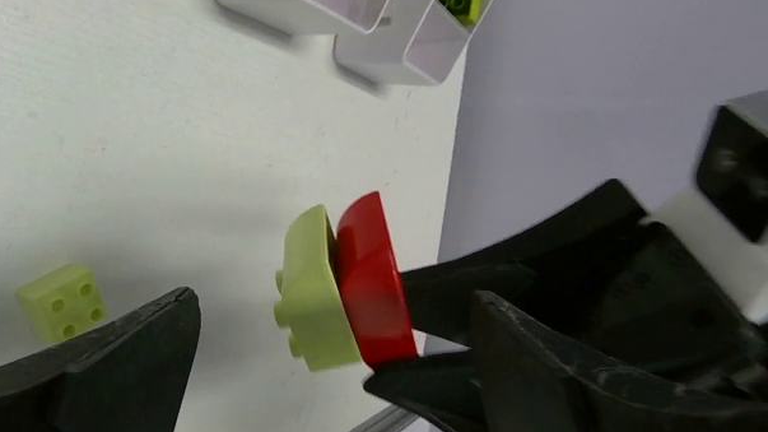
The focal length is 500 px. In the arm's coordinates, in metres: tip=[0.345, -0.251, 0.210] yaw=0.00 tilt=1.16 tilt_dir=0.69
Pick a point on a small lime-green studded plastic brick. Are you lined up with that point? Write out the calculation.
Small lime-green studded plastic brick: at (61, 303)
Going straight down, the gripper lands at: (307, 295)
Error right in the image ≈ 0.014 m (as if seen from straight overhead; perspective puts the point's pixel left of the landing spot)
Error up in the image ≈ -0.041 m
Image right, in the arm's axes = (cos(yaw), sin(yaw)) = (cos(0.00), sin(0.00)) = (1.000, 0.000)
Image up, in the arm's axes = (-sin(yaw), cos(yaw)) = (0.000, 1.000)
Move = error right * image right + error up * image up = 0.014 * (1.000, 0.000) + (-0.041) * (0.000, 1.000) = (0.014, -0.041) m
Goal = tip + move = (0.345, -0.251) + (0.014, -0.041) = (0.359, -0.292) m
Distance to move = sqrt(0.014^2 + (-0.041)^2) = 0.043 m
Lined up (within 0.02 m)? 0.043 >= 0.02, so no
